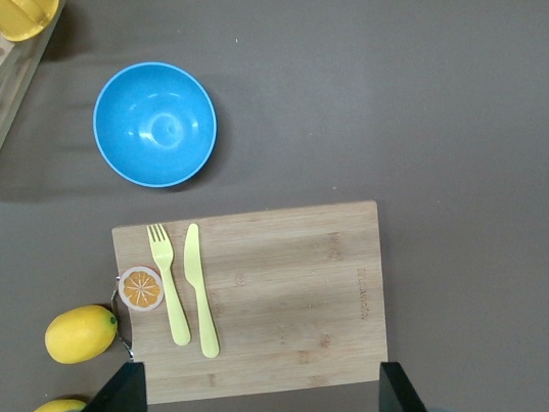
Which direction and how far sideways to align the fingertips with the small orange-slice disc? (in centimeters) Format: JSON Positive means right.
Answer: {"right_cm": -17.4}
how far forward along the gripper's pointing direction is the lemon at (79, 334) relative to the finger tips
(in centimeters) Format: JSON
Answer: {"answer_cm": 28.7}
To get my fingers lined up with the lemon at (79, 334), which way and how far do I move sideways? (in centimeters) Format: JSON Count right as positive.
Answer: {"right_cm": -23.4}
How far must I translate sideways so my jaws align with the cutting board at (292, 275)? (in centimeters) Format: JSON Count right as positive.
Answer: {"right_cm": 1.5}
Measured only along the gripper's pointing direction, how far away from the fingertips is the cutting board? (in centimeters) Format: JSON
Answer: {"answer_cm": 33.2}
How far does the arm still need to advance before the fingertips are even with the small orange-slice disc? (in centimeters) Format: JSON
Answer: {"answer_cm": 32.4}
